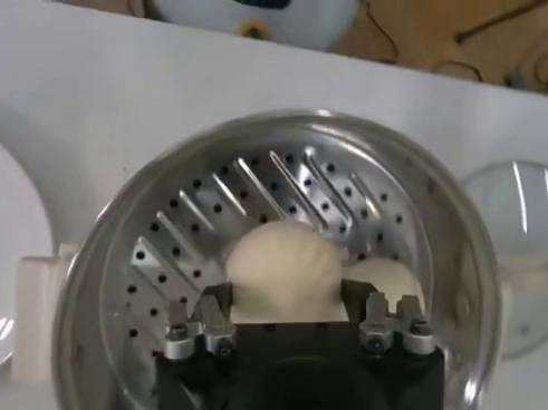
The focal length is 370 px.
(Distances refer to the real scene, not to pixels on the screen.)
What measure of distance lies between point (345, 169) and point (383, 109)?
19.1cm

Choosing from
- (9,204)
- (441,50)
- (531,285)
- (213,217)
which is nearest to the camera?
(213,217)

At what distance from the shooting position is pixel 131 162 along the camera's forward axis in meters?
0.411

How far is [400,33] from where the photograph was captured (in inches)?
47.53

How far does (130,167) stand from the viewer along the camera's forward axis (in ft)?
1.351

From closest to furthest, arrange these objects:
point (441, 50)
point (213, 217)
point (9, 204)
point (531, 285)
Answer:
point (213, 217) < point (9, 204) < point (531, 285) < point (441, 50)

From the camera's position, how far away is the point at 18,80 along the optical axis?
38.0cm

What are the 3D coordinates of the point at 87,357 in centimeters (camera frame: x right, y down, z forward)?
(-12.3, 10.1, 24.1)

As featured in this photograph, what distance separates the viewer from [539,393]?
1.855 ft

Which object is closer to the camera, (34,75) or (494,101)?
(34,75)

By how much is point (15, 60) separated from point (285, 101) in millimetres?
283

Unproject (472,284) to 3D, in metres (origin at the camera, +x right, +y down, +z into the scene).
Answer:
(0.147, 0.059, 0.267)

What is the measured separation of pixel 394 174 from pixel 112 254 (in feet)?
0.728

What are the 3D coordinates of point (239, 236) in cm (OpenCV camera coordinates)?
(-2.7, 2.5, 29.1)

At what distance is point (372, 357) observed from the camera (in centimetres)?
14.3

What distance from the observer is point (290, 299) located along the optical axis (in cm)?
21.2

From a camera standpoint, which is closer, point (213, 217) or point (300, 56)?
point (213, 217)

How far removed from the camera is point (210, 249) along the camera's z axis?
0.288 m

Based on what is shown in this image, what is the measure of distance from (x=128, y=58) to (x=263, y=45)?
147 millimetres

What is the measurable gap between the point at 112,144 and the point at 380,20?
1083mm

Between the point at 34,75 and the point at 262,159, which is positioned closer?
the point at 262,159

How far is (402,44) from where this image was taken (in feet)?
3.976

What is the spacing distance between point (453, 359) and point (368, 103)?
29.5 centimetres
